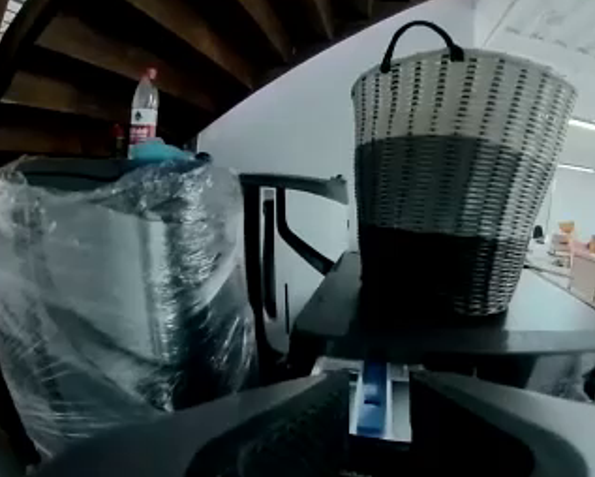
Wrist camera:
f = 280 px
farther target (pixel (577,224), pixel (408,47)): pixel (577,224)
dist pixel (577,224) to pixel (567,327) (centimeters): 562.3
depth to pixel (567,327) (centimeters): 32.4
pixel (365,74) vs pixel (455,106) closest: pixel (455,106)
